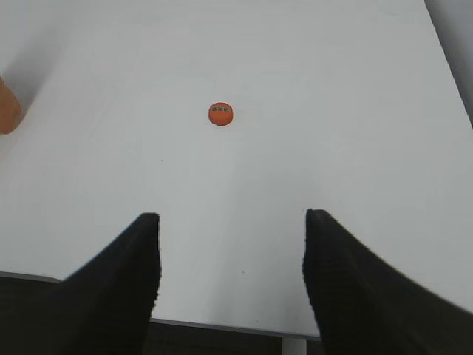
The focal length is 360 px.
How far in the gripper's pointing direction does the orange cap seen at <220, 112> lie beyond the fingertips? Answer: 318 mm
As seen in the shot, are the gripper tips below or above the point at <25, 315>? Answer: Above
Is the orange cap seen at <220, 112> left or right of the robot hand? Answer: Left
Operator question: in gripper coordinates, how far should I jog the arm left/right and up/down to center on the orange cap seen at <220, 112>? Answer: Left by 11 mm and down by 50 mm
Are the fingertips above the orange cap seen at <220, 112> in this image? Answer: No
